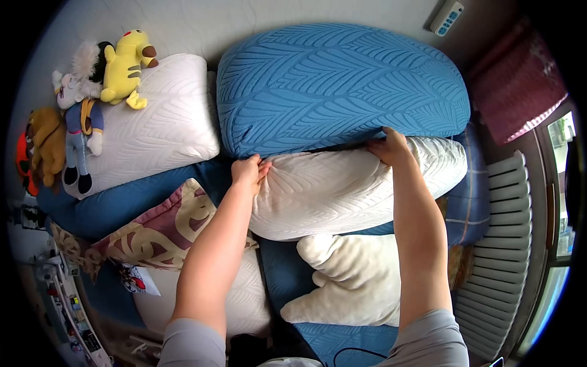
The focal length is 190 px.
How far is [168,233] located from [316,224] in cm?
37.3

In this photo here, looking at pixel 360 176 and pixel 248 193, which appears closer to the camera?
pixel 248 193

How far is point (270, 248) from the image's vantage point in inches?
29.24

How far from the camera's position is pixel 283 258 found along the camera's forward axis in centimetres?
71.0

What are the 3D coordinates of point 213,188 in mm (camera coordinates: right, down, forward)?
(-216, 13, 487)

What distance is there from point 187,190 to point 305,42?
413 millimetres

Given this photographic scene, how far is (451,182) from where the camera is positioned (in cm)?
45.6

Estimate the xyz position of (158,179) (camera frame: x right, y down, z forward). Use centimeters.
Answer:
(-39.2, -1.2, 45.1)

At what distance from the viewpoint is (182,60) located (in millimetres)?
339

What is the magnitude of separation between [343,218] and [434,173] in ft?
0.993

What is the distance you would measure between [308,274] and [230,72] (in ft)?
2.277

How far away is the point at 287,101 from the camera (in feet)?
1.165

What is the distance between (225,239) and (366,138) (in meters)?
0.404

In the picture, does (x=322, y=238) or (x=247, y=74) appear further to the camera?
(x=322, y=238)

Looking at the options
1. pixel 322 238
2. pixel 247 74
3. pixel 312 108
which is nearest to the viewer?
pixel 247 74

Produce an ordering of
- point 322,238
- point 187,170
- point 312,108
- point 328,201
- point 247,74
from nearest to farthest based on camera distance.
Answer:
1. point 247,74
2. point 312,108
3. point 328,201
4. point 187,170
5. point 322,238

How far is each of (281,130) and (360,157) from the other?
201 mm

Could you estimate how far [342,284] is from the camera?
0.580 meters

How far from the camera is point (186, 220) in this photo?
384mm

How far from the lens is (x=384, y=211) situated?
0.474m

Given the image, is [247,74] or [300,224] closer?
[247,74]

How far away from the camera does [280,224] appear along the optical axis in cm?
45.4

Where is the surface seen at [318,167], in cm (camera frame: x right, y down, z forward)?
(5.8, -3.7, 42.8)
